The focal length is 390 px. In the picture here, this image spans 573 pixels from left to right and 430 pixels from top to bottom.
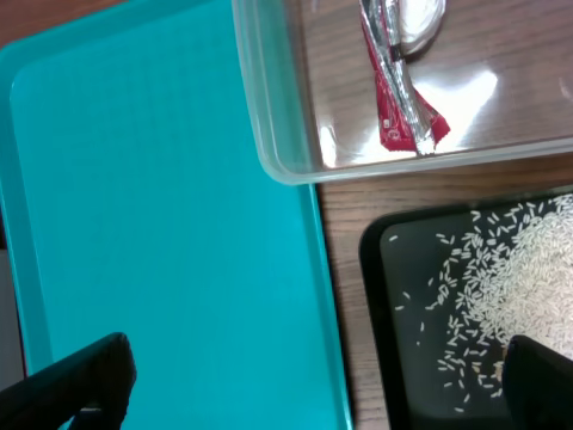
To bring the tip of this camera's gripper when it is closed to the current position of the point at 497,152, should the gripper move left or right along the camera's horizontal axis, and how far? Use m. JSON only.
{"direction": "right", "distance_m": 0.094}

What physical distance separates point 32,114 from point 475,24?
0.39 m

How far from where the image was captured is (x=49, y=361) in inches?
15.39

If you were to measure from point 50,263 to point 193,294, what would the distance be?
0.511 feet

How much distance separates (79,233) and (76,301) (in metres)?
0.07

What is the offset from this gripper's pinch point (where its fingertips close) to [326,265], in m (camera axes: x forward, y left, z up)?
(0.193, -0.023, -0.003)

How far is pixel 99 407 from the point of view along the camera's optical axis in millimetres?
86

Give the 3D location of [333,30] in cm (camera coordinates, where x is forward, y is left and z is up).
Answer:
(29.0, -3.6, 14.0)

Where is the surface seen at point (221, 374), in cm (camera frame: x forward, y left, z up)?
(33.4, 5.5, -13.5)

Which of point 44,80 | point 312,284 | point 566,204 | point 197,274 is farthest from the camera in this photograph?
point 44,80

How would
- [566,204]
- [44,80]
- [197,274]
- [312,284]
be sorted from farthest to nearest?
[44,80] → [197,274] → [312,284] → [566,204]

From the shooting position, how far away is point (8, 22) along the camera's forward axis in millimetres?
392

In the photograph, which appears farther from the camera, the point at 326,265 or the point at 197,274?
the point at 197,274

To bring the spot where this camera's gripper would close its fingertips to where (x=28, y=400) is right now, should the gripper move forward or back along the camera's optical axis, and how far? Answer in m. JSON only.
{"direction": "back", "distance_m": 0.028}

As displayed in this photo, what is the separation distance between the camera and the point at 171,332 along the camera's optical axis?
0.35m

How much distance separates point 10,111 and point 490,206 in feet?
1.44

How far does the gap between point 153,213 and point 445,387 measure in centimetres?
27.5

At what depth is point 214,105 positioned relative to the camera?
323 millimetres

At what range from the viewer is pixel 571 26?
0.24 meters

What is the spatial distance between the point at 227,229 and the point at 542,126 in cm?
24.6

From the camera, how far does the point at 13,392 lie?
6.8cm

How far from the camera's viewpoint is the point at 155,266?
349mm

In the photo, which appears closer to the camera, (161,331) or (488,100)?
(488,100)

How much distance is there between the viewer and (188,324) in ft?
1.12

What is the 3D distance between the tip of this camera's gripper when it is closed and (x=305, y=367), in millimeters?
233

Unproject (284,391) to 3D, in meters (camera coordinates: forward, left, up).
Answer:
(0.317, 0.001, -0.144)
